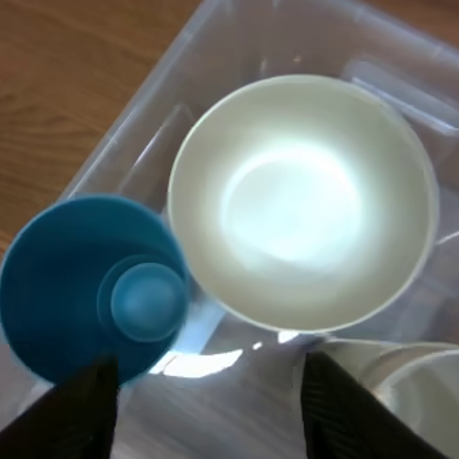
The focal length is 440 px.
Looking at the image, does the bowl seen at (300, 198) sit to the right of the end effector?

yes

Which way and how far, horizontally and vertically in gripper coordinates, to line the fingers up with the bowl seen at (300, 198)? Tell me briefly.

Shift 75 mm right and 59 mm down.

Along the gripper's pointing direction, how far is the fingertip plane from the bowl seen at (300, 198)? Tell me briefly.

Around 251 mm forward.

